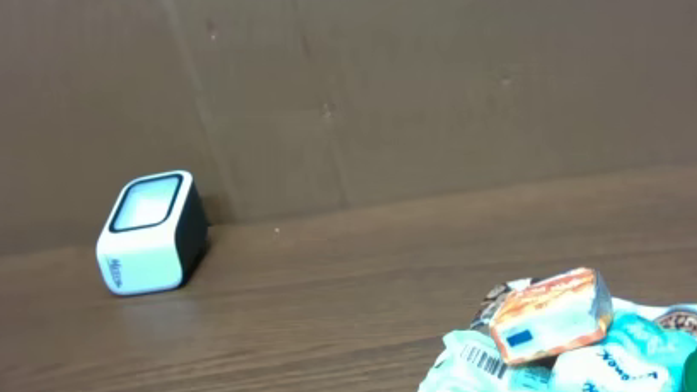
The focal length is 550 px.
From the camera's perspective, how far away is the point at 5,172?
29.89 inches

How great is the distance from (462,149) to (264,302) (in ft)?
0.89

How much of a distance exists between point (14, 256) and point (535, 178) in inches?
27.89

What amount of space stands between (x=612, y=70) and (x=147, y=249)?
1.618ft

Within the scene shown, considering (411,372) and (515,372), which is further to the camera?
(411,372)

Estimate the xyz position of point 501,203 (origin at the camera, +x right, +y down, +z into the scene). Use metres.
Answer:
(0.159, 0.009, 0.573)

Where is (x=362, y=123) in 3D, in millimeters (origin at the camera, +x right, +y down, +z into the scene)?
(15, -79, 617)

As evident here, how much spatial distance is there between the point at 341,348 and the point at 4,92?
574 millimetres

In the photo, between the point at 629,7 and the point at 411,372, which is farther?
the point at 629,7

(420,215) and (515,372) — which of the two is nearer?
(515,372)

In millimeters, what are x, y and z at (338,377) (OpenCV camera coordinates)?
(-7, 128, 382)

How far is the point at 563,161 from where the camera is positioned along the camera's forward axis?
1.941 feet

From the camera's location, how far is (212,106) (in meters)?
0.65

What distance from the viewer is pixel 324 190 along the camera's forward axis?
25.99 inches

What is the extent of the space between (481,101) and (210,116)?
1.008 ft

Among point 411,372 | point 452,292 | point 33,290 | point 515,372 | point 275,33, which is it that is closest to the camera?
point 515,372

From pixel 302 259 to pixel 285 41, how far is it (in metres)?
0.23

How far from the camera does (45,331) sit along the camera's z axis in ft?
1.78

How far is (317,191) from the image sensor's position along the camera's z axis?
0.66 meters

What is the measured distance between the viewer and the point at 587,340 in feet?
0.81

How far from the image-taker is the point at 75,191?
74.3 centimetres

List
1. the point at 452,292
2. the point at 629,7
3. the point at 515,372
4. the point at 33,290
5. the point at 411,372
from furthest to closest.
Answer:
the point at 33,290, the point at 629,7, the point at 452,292, the point at 411,372, the point at 515,372

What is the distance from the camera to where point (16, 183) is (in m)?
0.76
